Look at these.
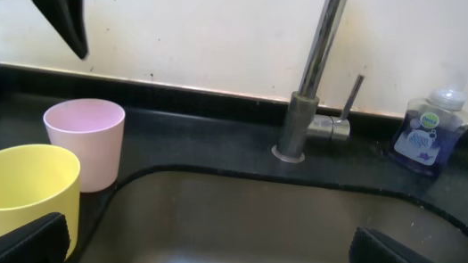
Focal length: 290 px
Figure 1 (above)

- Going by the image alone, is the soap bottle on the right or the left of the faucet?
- Right.
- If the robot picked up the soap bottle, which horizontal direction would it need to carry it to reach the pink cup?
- Left.
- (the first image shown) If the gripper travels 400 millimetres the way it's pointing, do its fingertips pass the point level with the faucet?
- Yes.
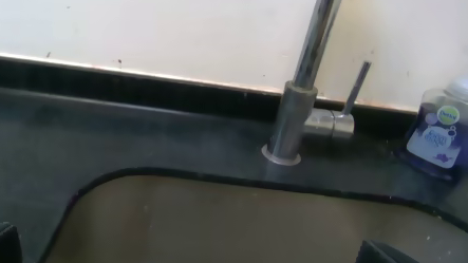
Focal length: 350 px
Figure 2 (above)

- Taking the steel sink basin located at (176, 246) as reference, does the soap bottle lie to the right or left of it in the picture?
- Right.
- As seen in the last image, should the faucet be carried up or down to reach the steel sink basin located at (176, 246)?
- Down.
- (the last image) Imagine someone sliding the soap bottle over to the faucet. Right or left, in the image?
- Left.
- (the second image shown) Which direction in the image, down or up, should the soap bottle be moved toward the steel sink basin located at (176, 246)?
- Down.
